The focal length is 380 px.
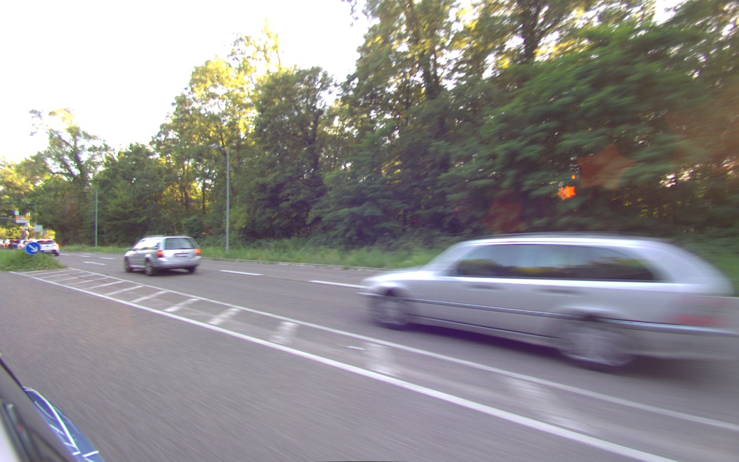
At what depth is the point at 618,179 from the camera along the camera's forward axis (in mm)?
13029

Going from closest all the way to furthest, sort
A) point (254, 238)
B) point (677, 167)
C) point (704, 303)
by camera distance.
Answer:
point (704, 303), point (677, 167), point (254, 238)

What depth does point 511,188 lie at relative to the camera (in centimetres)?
1627

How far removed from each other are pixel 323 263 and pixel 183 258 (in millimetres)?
6159

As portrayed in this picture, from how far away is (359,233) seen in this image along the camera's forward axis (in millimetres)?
25130

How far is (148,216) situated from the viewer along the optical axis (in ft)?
161

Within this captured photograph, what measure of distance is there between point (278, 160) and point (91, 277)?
23.8m

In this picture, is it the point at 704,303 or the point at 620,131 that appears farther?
the point at 620,131

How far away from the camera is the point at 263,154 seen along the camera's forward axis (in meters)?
36.5

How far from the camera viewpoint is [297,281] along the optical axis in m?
11.9

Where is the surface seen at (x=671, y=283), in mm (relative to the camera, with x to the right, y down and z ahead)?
(2852, 488, 3559)

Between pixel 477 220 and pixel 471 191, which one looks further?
pixel 477 220

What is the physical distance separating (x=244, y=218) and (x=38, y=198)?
215ft

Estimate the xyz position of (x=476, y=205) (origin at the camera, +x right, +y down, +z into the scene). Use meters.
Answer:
(5.65, -1.17, 19.24)

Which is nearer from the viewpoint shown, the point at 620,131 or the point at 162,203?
the point at 620,131

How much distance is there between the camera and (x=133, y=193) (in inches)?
1885

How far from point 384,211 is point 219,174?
20.5 meters

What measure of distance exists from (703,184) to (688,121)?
2393 millimetres

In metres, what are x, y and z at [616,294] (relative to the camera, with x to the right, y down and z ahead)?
(2.50, 0.62, 3.79)

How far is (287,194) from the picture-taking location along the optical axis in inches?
1106

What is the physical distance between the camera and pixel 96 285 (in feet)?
38.7

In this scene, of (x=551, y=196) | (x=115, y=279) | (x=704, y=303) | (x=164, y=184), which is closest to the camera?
(x=704, y=303)

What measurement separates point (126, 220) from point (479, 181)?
149 feet
